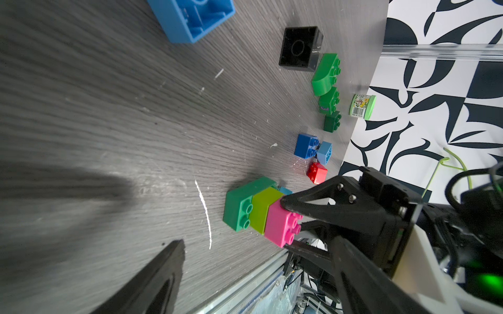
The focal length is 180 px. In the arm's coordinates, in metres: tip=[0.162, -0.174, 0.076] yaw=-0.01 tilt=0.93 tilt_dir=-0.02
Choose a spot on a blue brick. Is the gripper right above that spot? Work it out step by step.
Blue brick: at (305, 145)
Spot straight below the gripper: (186, 198)
Error right in the image ~ 0.182 m
Error up in the image ~ -0.024 m (measured in the arm's xy plane; from this camera angle, the point appears above the landing spot)
Image right, in the arm's axes = (cos(yaw), sin(yaw)) = (cos(-0.01), sin(-0.01)) = (1.000, -0.010)
Image up, in the arm's axes = (-sin(yaw), cos(yaw)) = (0.010, 1.000)
Move = error right * image right + error up * image up = 0.182 * (1.000, -0.010) + (-0.024) * (0.010, 1.000) = (0.182, -0.026) m
New position = tip + move = (0.162, -0.174) + (0.182, -0.026) = (0.344, -0.200) m
Length of the move = sqrt(0.182**2 + (-0.026)**2) = 0.184 m
Lined up (within 0.02 m)? 0.184 >= 0.02, so no
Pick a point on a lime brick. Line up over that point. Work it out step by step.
Lime brick: at (262, 212)
Spot straight below the gripper: (186, 198)
Error right in the image ~ 0.051 m
Error up in the image ~ -0.033 m
Image right, in the arm's axes = (cos(yaw), sin(yaw)) = (cos(-0.01), sin(-0.01)) = (1.000, -0.010)
Image up, in the arm's axes = (-sin(yaw), cos(yaw)) = (0.010, 1.000)
Move = error right * image right + error up * image up = 0.051 * (1.000, -0.010) + (-0.033) * (0.010, 1.000) = (0.051, -0.034) m
New position = tip + move = (0.162, -0.174) + (0.051, -0.034) = (0.213, -0.208) m
Length of the move = sqrt(0.051**2 + (-0.034)**2) = 0.061 m
Lined up already (within 0.02 m)? 0.061 >= 0.02, so no
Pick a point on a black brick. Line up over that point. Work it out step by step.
Black brick: at (299, 49)
Spot straight below the gripper: (186, 198)
Error right in the image ~ 0.122 m
Error up in the image ~ 0.092 m
Image right, in the arm's axes = (cos(yaw), sin(yaw)) = (cos(-0.01), sin(-0.01)) = (1.000, -0.010)
Image up, in the arm's axes = (-sin(yaw), cos(yaw)) = (0.010, 1.000)
Move = error right * image right + error up * image up = 0.122 * (1.000, -0.010) + 0.092 * (0.010, 1.000) = (0.123, 0.091) m
New position = tip + move = (0.162, -0.174) + (0.123, 0.091) = (0.285, -0.083) m
Length of the move = sqrt(0.123**2 + 0.091**2) = 0.153 m
Lined up already (within 0.02 m)? 0.153 >= 0.02, so no
